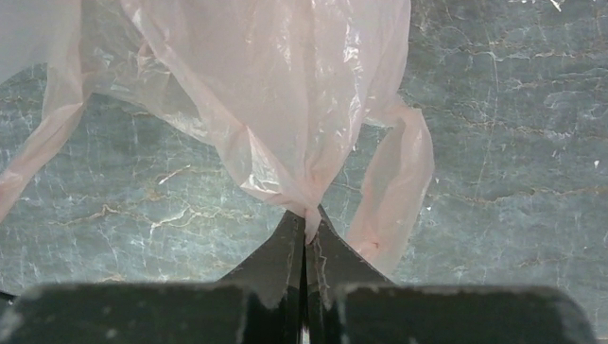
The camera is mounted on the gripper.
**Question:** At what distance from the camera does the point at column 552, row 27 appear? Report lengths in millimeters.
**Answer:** 305 mm

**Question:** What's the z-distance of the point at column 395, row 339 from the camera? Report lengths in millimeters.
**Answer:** 31 mm

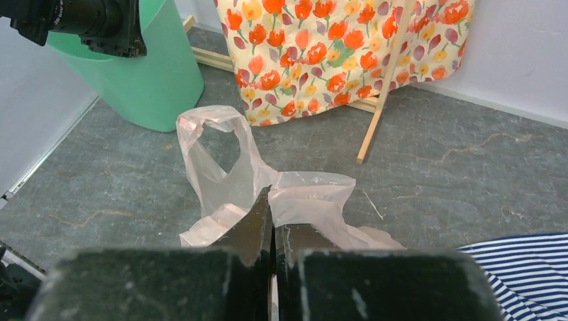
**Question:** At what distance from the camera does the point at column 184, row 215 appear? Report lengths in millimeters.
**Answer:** 618 mm

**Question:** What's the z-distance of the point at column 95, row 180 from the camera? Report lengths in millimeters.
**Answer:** 675 mm

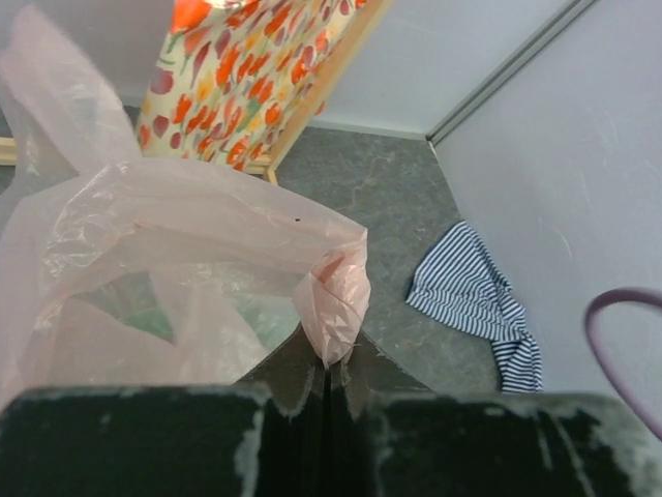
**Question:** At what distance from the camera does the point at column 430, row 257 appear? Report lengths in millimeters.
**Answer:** 860 mm

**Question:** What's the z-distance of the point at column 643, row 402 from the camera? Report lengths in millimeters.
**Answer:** 721 mm

